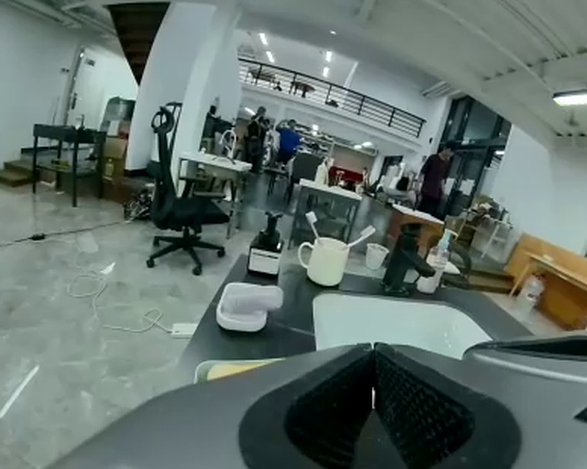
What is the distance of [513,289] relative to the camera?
2252 mm

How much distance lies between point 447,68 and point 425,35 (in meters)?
0.54

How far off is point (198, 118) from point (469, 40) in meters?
3.21

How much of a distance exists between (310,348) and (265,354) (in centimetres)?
7.1

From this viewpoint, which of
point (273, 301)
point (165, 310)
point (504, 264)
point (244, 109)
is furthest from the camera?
point (244, 109)

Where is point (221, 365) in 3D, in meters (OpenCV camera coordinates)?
(-0.091, 0.149, 0.257)

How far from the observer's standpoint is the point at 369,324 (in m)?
0.52

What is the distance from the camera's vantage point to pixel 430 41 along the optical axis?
74.97 inches

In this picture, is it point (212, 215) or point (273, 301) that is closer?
point (273, 301)

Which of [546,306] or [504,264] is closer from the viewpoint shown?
[546,306]

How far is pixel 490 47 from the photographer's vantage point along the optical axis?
56.57 inches

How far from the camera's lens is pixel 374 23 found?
6.566 feet

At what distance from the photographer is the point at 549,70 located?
3.379 ft

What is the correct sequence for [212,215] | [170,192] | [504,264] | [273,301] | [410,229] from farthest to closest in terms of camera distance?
[504,264] > [212,215] > [170,192] > [410,229] > [273,301]

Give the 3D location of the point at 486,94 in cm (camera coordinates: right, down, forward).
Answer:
(249.3, -202.1, 208.7)

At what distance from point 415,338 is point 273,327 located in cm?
38.9

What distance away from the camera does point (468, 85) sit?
82.58 inches

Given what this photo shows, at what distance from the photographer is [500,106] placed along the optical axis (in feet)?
6.91

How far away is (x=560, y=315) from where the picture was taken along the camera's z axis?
5.456 feet

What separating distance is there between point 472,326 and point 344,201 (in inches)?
83.07

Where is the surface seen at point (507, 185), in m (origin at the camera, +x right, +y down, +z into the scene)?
(4.152, -1.032, 3.163)

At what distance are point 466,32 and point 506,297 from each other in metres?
3.51

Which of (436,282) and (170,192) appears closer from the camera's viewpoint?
(436,282)
